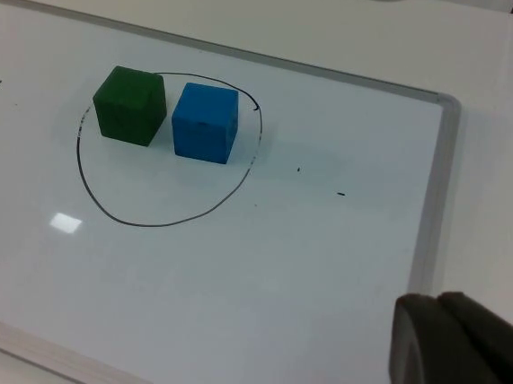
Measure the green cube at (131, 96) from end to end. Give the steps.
Actual span: about 6.7 cm
Opposite edges: (122, 140), (137, 70)
Span in the image = sqrt((137 - 122)^2 + (140 - 70)^2) = 72 px
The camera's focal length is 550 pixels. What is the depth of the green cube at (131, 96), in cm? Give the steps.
Distance from the camera = focal length * actual span / span in the image = 550 * 6.7 / 72 = 51.2 cm
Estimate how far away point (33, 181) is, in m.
0.49
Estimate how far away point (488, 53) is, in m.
0.63
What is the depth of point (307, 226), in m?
0.46
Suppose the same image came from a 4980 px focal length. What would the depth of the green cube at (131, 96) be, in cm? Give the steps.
Distance from the camera = focal length * actual span / span in the image = 4980 * 6.7 / 72 = 463.4 cm
